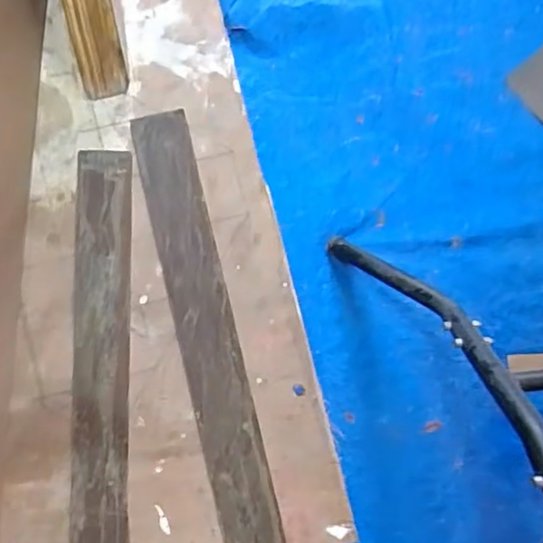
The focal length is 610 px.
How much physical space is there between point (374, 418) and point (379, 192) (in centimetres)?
39.9

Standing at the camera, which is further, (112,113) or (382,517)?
(382,517)

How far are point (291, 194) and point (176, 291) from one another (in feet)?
2.12

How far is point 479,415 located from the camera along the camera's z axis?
3.471ft

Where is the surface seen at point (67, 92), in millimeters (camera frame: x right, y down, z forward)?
(-169, -147, 494)

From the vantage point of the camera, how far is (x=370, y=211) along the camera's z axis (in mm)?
1109

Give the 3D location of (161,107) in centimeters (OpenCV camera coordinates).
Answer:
(-9.2, -13.4, 50.0)

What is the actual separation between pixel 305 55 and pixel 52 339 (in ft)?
2.76

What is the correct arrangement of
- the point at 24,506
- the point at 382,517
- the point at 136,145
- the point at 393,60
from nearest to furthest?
the point at 24,506
the point at 136,145
the point at 382,517
the point at 393,60

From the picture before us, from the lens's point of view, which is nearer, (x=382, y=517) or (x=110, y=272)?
(x=110, y=272)

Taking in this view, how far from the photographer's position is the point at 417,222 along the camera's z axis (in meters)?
1.11

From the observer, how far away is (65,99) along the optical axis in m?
0.49

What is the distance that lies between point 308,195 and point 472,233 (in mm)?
296

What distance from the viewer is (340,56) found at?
3.755 ft

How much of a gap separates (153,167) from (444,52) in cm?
84.4

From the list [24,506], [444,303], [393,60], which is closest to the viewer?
[24,506]

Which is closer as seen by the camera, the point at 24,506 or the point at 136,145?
the point at 24,506

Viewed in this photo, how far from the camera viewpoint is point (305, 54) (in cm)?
113.9

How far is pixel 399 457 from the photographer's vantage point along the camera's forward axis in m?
1.04

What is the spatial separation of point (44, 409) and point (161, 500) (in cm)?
11.5

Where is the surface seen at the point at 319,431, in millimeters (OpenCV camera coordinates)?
(36, 124, 469)

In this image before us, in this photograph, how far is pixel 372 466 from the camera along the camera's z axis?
1.04m

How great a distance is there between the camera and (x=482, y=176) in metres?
1.13
